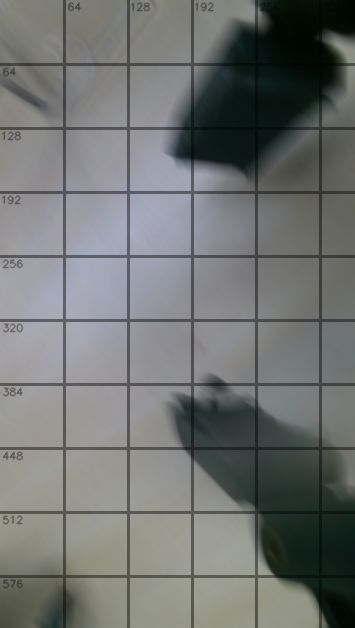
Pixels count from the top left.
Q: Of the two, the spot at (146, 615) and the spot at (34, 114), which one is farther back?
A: Probably the spot at (146, 615).
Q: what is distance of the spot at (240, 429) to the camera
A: Somewhere near 8.0 cm.
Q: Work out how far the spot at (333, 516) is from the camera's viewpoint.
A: I'd say 5.1 cm.
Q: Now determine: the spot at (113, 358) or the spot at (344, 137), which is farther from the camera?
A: The spot at (113, 358).
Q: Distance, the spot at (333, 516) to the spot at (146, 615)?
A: The distance is about 18.0 cm.
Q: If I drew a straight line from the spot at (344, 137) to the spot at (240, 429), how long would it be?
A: Looks like 10.1 cm.
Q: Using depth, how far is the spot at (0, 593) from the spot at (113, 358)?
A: About 16.4 cm apart.
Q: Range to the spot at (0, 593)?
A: Somewhere near 19.5 cm.
